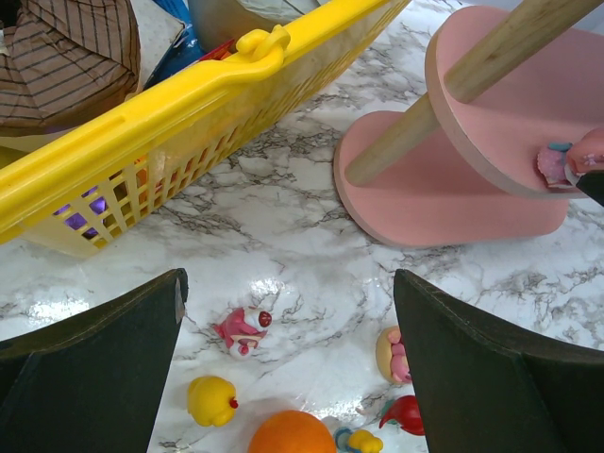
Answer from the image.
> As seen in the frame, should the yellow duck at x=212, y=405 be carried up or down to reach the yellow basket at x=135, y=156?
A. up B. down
A
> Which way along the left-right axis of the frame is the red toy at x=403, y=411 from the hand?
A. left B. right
B
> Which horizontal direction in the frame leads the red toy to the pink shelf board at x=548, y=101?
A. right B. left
A
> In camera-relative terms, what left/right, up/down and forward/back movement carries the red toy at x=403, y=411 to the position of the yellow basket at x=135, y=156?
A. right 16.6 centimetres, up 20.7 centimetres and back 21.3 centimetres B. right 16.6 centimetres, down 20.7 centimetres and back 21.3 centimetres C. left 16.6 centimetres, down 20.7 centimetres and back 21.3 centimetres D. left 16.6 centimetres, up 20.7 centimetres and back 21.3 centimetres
D
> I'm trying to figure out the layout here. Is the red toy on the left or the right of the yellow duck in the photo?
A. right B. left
A
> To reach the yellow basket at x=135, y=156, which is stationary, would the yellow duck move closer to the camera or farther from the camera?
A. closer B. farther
A
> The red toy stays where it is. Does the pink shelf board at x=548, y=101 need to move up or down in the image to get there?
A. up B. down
B
